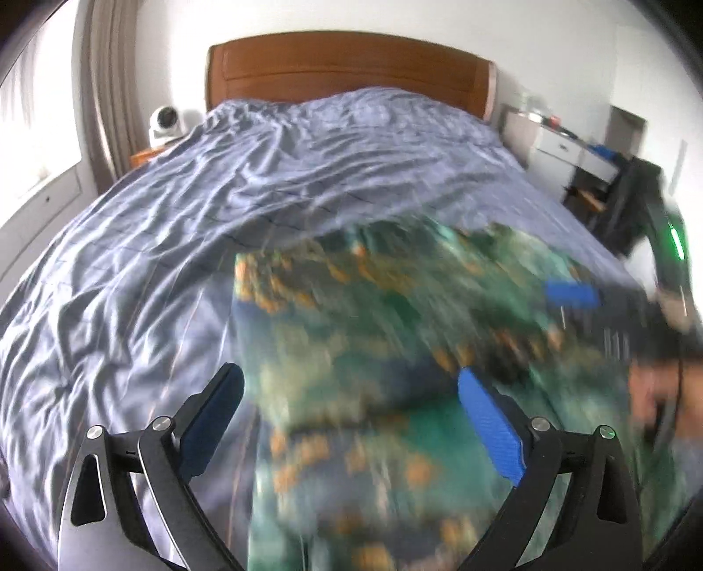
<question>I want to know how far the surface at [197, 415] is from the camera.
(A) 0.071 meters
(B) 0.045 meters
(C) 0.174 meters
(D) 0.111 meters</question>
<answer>(A) 0.071 meters</answer>
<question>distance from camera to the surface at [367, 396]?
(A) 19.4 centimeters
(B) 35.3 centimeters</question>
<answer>(A) 19.4 centimeters</answer>
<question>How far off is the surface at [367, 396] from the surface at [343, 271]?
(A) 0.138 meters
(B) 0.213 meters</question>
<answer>(A) 0.138 meters</answer>
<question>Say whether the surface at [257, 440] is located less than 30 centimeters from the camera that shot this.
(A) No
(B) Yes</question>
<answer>(B) Yes</answer>
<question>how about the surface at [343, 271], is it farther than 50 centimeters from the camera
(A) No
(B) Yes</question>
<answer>(A) No</answer>
